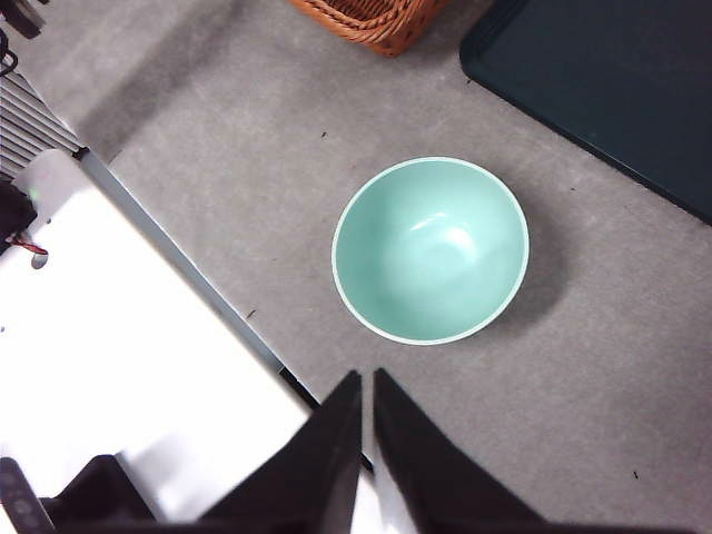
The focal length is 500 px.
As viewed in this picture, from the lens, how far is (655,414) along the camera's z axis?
29.1cm

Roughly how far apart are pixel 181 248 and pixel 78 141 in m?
0.20

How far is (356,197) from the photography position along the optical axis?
0.32m

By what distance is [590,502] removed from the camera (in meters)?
0.29

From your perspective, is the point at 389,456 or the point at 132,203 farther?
the point at 132,203

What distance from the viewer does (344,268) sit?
321 millimetres

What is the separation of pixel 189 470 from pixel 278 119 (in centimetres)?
28.7

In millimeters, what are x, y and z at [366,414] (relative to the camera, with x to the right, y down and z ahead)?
(1, 101, 339)

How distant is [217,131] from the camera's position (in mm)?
449

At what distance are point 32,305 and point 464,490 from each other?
489mm

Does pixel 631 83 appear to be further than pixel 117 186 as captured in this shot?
No

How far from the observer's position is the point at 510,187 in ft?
1.17

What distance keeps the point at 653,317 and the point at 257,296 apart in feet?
0.89

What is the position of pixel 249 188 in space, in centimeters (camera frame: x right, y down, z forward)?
(-9.7, -6.5, 42.1)

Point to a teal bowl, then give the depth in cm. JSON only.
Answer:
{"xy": [432, 248], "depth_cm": 35.2}

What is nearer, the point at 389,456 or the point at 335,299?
the point at 389,456

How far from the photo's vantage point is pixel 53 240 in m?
0.47

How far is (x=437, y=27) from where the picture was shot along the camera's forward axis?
0.41 meters

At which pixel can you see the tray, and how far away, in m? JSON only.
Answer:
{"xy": [605, 94], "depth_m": 0.352}
